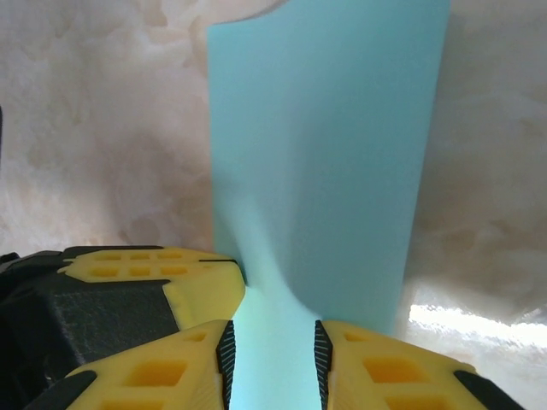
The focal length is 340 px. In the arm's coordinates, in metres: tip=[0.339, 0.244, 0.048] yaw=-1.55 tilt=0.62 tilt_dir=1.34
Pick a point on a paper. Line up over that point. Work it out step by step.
Paper: at (321, 84)
Going straight down, the gripper lands at: (333, 279)
Error right in the picture ≈ -0.008 m
Error up in the picture ≈ 0.067 m
Picture right, in the arm's axes = (cos(yaw), sin(yaw)) = (cos(-1.55), sin(-1.55)) = (0.021, -1.000)
Picture up, in the arm's axes = (-sin(yaw), cos(yaw)) = (1.000, 0.021)
Move = error right × picture right + error up × picture up = -0.008 × (0.021, -1.000) + 0.067 × (1.000, 0.021) = (0.067, 0.009) m
Target = tip + move = (0.339, 0.244) + (0.067, 0.009) = (0.406, 0.253) m
Distance to move = √(0.067² + 0.009²) = 0.068 m
Lined up before moving (within 0.02 m)? 0.068 ≥ 0.02, so no
